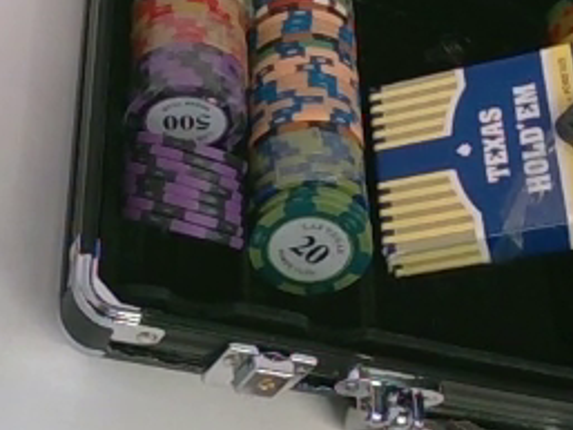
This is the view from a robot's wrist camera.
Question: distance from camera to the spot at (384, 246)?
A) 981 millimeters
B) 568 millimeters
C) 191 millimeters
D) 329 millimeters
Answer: D

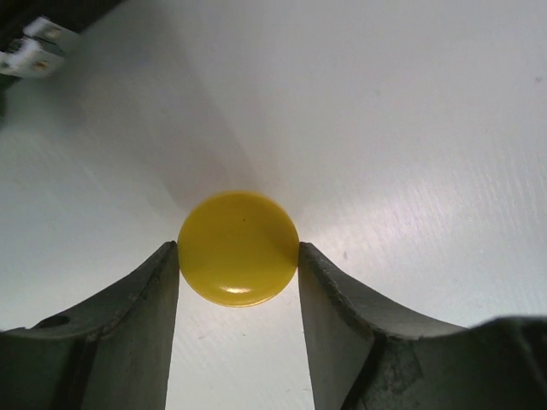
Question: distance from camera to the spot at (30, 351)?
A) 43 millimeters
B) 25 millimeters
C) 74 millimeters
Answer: A

